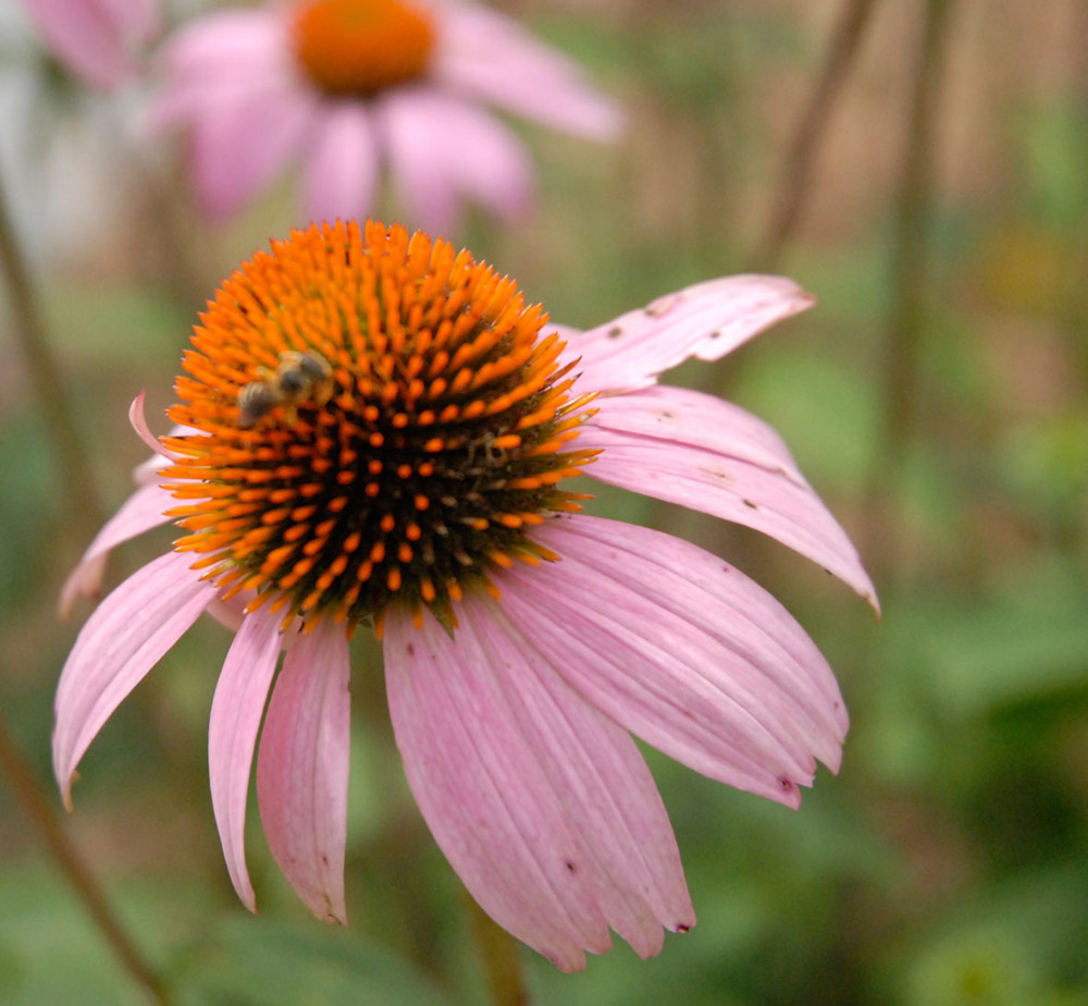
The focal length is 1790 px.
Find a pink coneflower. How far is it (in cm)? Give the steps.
Location: (471, 575)
Endpoints: (177, 385), (798, 790)
Span in pixels = sqrt((798 - 177)^2 + (790 - 385)^2) = 741 px
Real span ≈ 5.9 cm
Distance = focal length * real span / span in pixels = 1790 * 5.9 / 741 = 14.3 cm
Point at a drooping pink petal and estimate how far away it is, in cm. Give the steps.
Location: (489, 792)
Endpoints: (391, 609), (580, 968)
Span in pixels = sqrt((580 - 391)^2 + (968 - 609)^2) = 406 px
Real span ≈ 3.0 cm
Distance = focal length * real span / span in pixels = 1790 * 3.0 / 406 = 13.2 cm
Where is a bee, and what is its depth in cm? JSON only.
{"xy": [286, 388], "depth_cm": 13.9}
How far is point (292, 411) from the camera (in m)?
0.143
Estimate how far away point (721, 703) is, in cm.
13.3
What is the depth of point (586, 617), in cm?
13.9
